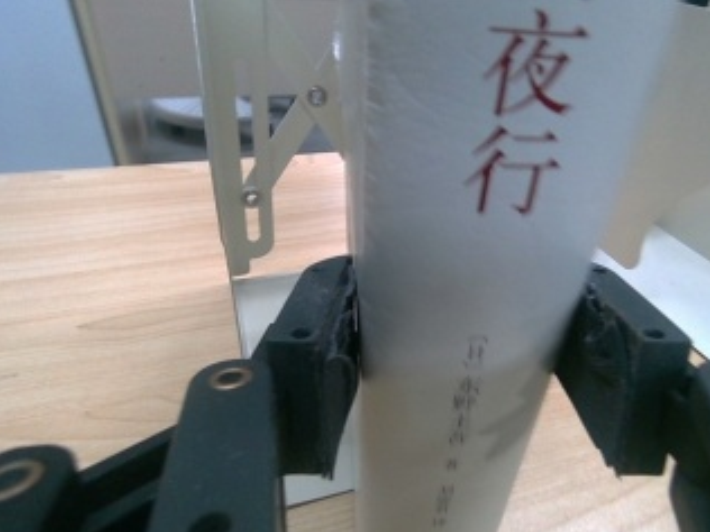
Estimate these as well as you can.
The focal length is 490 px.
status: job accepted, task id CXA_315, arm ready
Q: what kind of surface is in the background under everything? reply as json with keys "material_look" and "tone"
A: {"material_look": "wood grain", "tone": "light"}
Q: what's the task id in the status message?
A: the task id is CXA_315.
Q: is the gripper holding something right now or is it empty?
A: it's holding something, with a jaw pressed against each side of it.
Q: Identify whichever of the book @ (x=466, y=358) and the spot at pixel (x=106, y=221) lies farther from the camera. Reply in plain English.
A: The spot at pixel (x=106, y=221) is farther.
Q: Let me check the distance from the book @ (x=466, y=358) to the spot at pixel (x=7, y=261). Reply in plain English.
A: That's roughly 289 millimetres.
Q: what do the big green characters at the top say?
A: the big characters are actually red, and the ones in view read 夜行.
